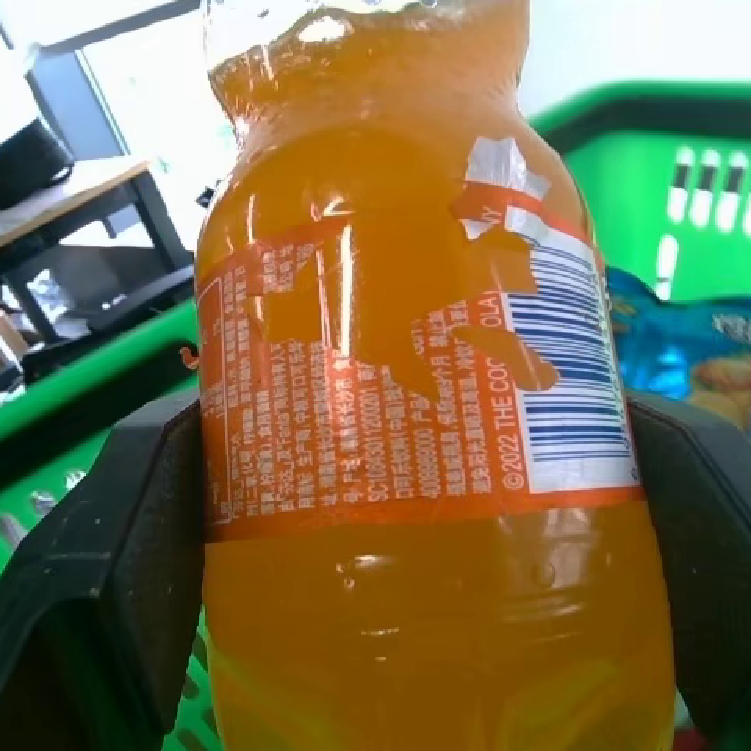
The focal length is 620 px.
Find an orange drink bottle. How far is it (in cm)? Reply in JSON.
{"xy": [407, 312], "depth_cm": 7.3}
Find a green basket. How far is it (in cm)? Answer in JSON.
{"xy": [737, 140], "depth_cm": 26.9}
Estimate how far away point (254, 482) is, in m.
0.075
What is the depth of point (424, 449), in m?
0.069
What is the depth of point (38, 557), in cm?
6.3
